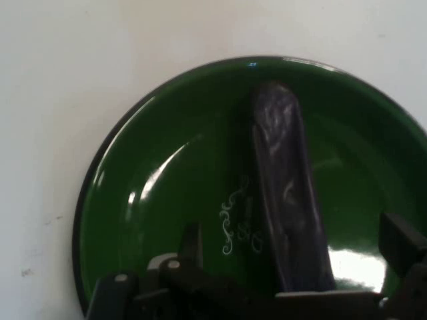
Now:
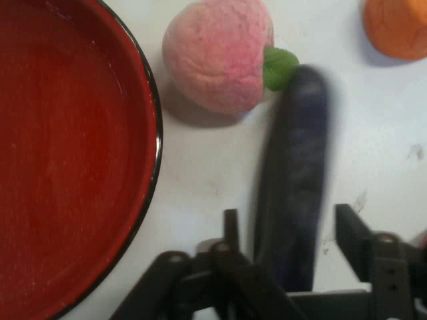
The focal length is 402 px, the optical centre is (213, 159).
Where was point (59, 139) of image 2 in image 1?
out of view
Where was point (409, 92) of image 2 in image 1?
out of view
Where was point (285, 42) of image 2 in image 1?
out of view
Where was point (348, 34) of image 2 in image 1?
out of view
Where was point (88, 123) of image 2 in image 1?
out of view
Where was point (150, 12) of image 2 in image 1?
out of view
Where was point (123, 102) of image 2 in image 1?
out of view
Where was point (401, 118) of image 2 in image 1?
out of view
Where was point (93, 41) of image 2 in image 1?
out of view
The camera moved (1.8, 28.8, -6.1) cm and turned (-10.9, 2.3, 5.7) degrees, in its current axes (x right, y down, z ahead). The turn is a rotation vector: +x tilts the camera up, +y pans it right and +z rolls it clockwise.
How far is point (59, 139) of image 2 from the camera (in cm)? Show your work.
Same point in image 1: out of view, so can't triangulate
Depth by eye ≈ 26.9 cm
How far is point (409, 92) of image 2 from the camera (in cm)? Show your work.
Same point in image 1: out of view, so can't triangulate
Depth by eye ≈ 28.8 cm
